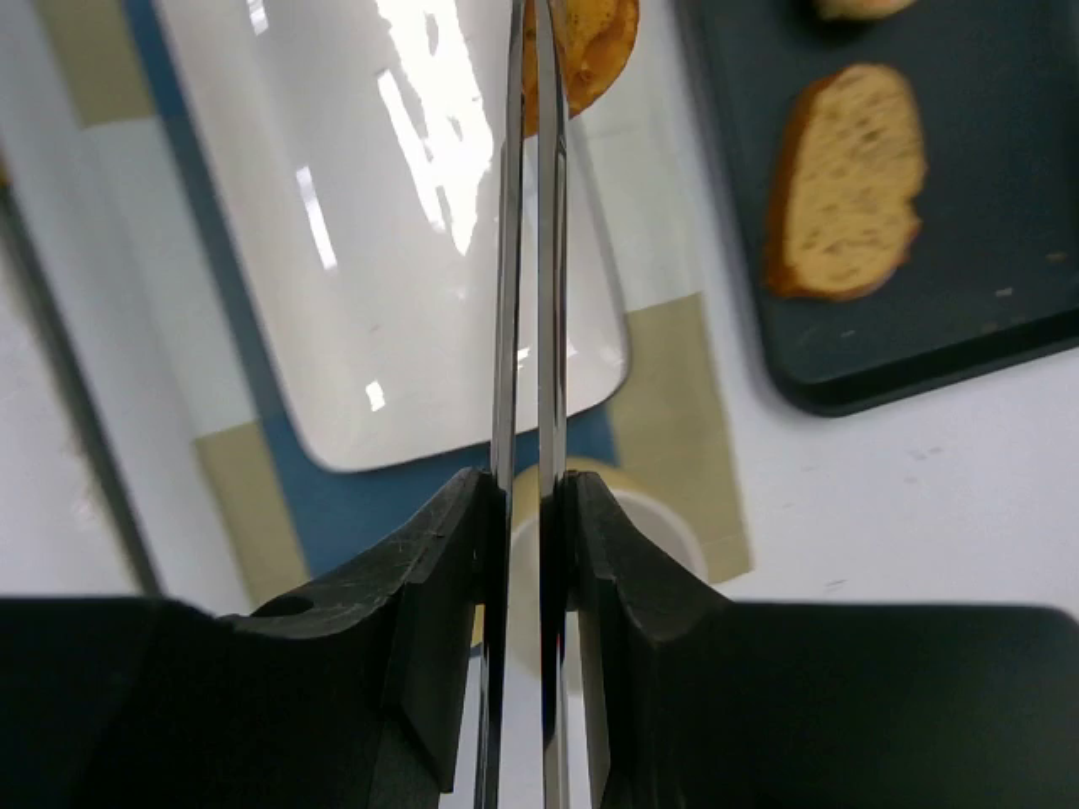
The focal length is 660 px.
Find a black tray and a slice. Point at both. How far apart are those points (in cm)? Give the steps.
Black tray: at (983, 299), depth ≈ 36.4 cm
Slice: at (845, 223), depth ≈ 32.2 cm
Difference in the image plane ≈ 10.1 cm
Depth difference = 36.4 - 32.2 = 4.2 cm
Total distance = sqrt(difference in the image plane^2 + depth difference^2) = sqrt(10.1^2 + 4.2^2) = 10.9 cm
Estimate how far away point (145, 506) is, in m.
0.309
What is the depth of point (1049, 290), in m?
0.370
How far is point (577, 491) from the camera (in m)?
0.129
